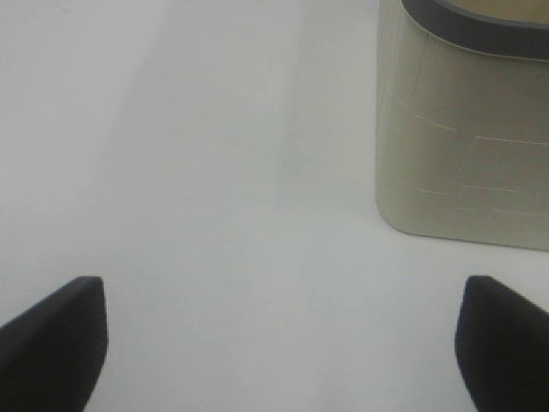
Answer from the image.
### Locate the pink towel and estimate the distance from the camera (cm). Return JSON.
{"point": null, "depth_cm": null}

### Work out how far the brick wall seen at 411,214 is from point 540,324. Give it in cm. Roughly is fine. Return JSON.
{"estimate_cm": null}

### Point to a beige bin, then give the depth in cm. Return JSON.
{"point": [487, 135], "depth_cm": 30}

